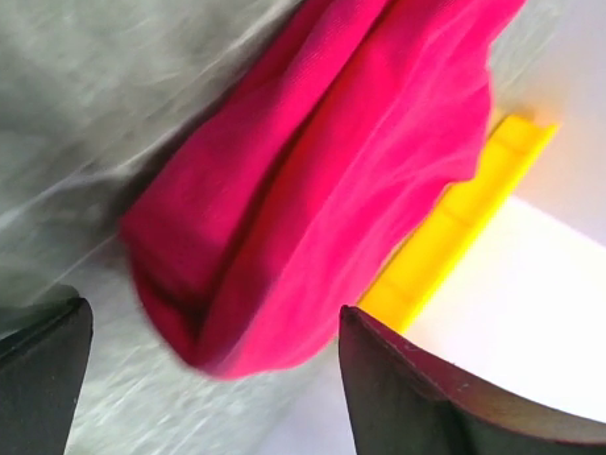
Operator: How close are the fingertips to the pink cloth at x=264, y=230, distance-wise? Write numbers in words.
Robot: Three centimetres.
